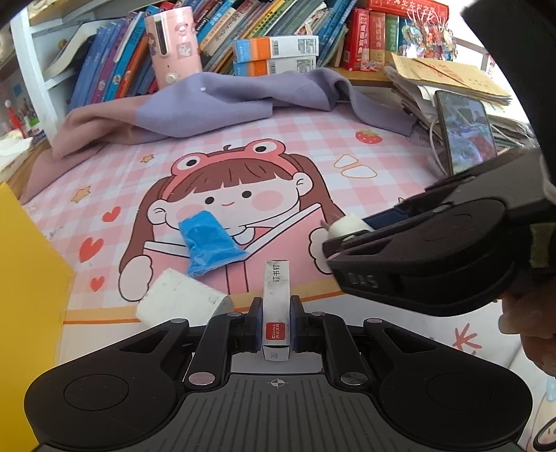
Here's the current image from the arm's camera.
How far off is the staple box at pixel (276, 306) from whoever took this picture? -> 13 cm
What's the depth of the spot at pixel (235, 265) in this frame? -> 20 cm
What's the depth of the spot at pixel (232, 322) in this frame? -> 10 cm
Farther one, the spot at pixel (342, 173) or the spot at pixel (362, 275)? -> The spot at pixel (342, 173)
